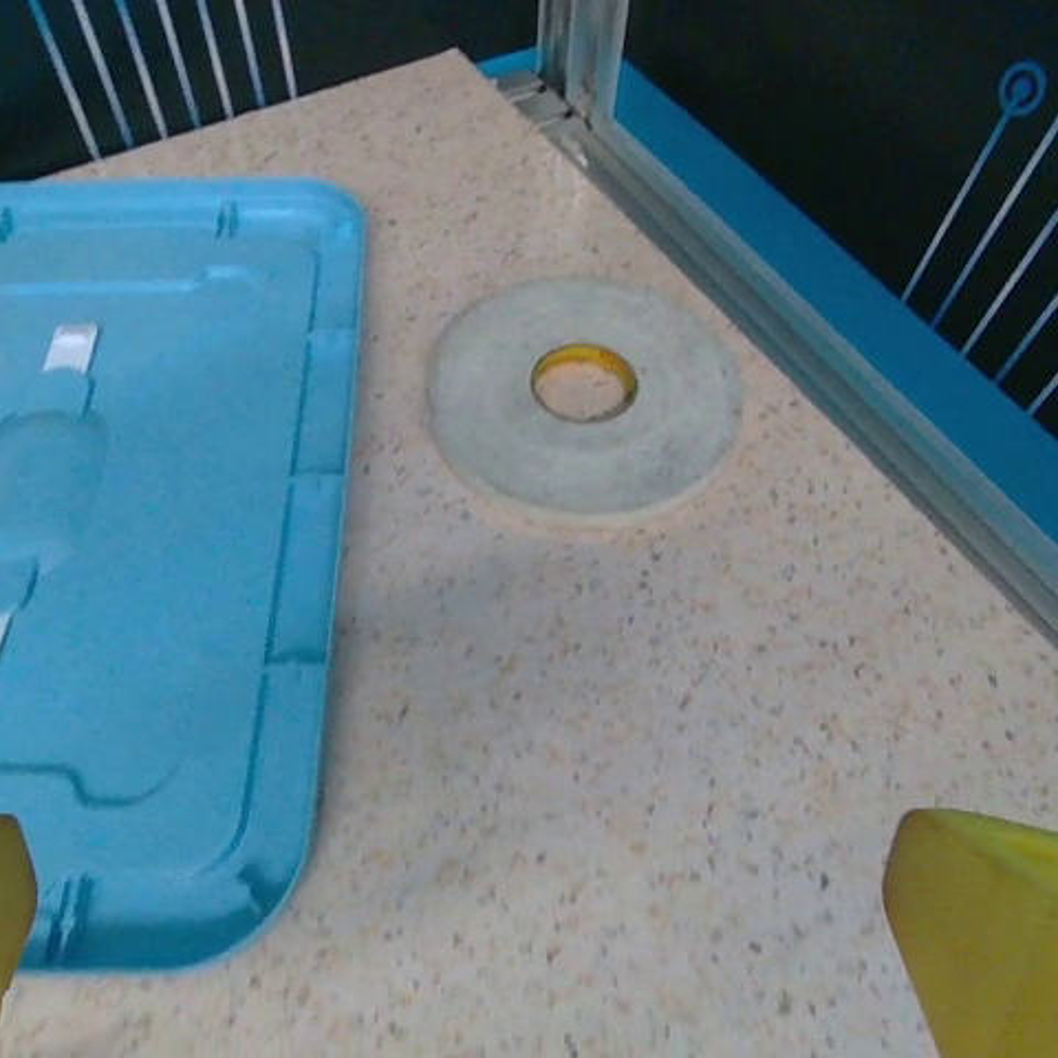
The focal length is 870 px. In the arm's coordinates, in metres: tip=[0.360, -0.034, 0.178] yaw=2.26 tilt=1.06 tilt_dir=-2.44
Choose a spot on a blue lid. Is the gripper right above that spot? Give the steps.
Blue lid: pixel (45, 552)
Where the gripper would land: (474, 1020)
Offset right in the image ≈ -0.150 m
Offset up in the image ≈ 0.147 m
Image right, in the arm's axes = (cos(yaw), sin(yaw)) = (cos(2.26), sin(2.26)) = (-0.636, 0.772)
Image up, in the arm's axes = (-sin(yaw), cos(yaw)) = (-0.772, -0.636)
Move = offset right × image right + offset up × image up = -0.150 × (-0.636, 0.772) + 0.147 × (-0.772, -0.636) = (-0.018, -0.209) m
New position = tip + move = (0.360, -0.034) + (-0.018, -0.209) = (0.342, -0.243) m
Length of the move = √((-0.018)² + (-0.209)²) = 0.210 m
Lined up (within 0.02 m)? 0.210 ≥ 0.02, so no
